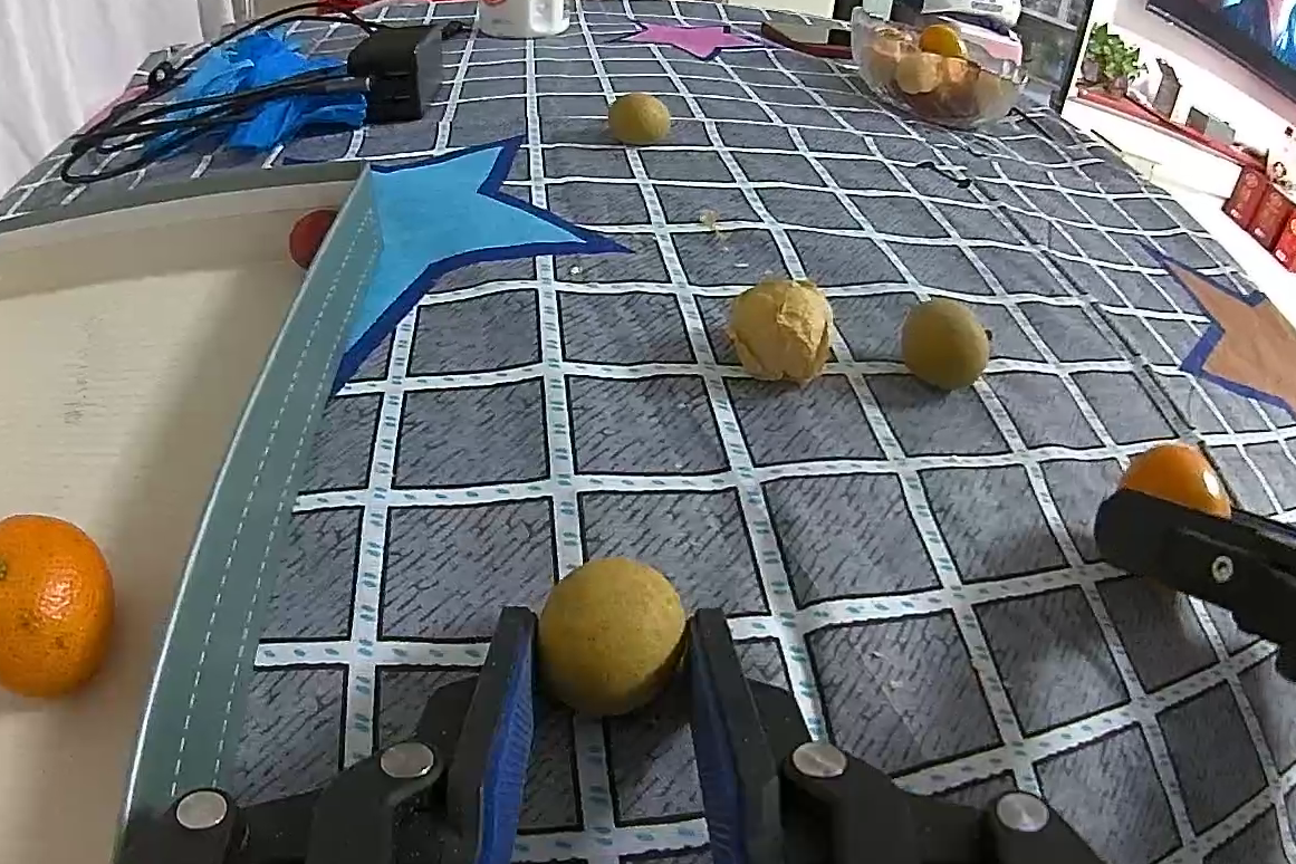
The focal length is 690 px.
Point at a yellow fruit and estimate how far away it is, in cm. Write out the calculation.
Position in the image: (611, 622)
Opposite edges: (611, 558), (611, 714)
Apparent span = 714 - 558 = 156 px
True span ~ 2.6 cm
Distance from the camera = focal length * true span / apparent span = 690 * 2.6 / 156 = 11.5 cm
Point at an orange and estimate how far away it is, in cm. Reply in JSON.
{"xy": [34, 602], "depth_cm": 9.3}
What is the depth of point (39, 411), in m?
0.161
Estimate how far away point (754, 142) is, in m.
0.301
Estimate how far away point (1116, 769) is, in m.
0.108
